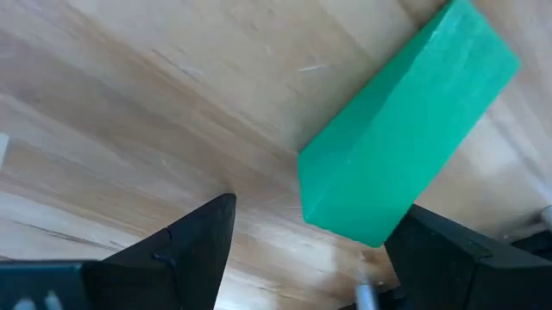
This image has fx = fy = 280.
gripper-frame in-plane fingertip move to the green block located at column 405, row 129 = 0.8 in to the right and 1.5 in up
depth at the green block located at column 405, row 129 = 2.8 in
